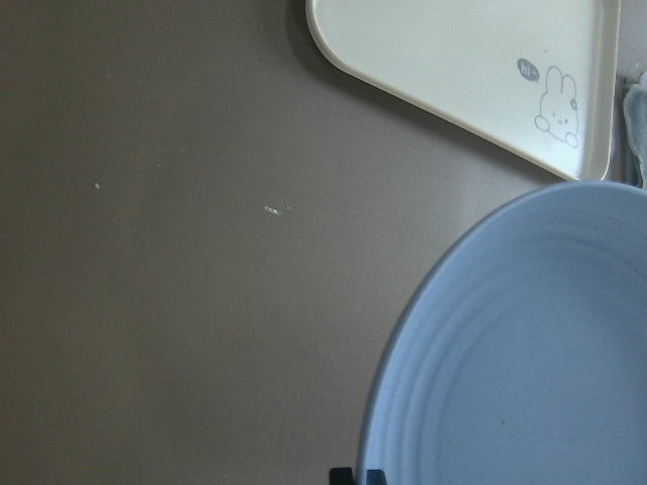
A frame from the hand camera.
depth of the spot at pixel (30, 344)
19.9 centimetres
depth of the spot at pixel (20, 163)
20.1 centimetres
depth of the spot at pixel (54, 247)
20.5 centimetres
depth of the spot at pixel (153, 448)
21.8 centimetres
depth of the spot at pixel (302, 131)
26.4 centimetres
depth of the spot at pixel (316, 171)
26.7 centimetres
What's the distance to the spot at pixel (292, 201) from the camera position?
25.9 centimetres
